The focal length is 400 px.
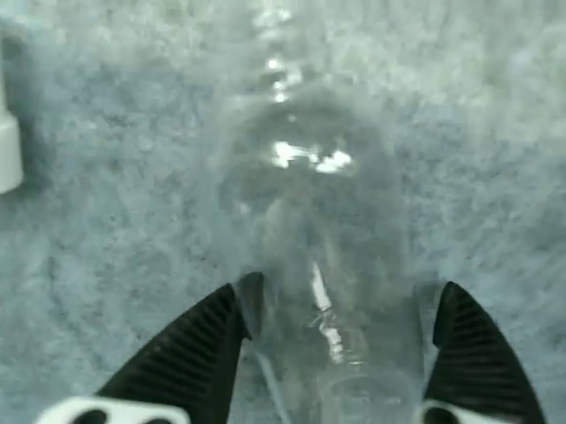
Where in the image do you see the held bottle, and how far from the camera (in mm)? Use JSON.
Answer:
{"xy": [326, 221], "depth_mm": 108}

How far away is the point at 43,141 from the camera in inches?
4.17

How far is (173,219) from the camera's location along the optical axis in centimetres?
11.6

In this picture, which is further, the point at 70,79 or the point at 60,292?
the point at 60,292

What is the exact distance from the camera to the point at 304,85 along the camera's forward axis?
0.321 ft

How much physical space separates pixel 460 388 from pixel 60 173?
4.42 inches

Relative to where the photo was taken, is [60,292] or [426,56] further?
[60,292]

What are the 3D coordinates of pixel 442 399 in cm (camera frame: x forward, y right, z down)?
(8.0, 3.0, 3.7)

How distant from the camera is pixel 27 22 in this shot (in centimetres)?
9.3

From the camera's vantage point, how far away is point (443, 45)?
93 millimetres

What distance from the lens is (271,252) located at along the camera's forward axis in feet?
0.367

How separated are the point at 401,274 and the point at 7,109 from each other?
0.115 metres

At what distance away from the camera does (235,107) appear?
3.96 inches

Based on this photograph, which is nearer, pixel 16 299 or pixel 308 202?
pixel 308 202

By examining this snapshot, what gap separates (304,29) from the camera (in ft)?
0.303

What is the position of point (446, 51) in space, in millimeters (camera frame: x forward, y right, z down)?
(94, 36, -38)

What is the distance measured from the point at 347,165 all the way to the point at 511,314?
7.5 centimetres

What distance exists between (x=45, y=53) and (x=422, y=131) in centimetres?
9.4
